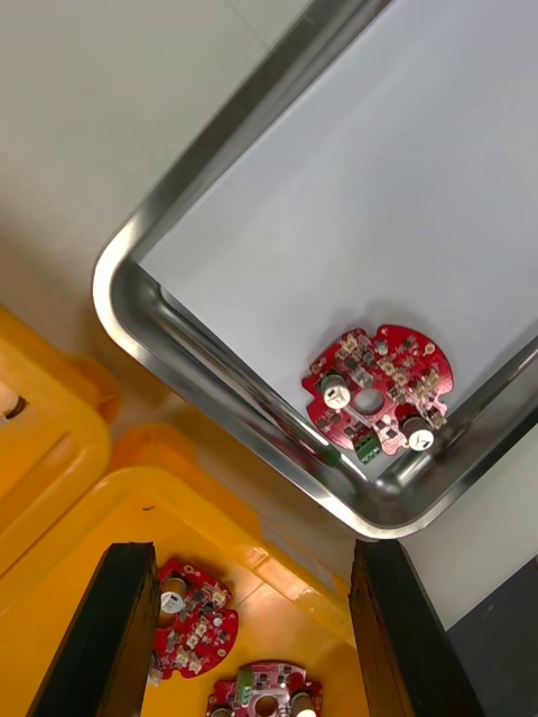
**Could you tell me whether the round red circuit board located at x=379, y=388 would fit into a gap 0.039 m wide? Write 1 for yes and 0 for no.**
0

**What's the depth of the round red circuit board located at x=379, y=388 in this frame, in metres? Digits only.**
0.275

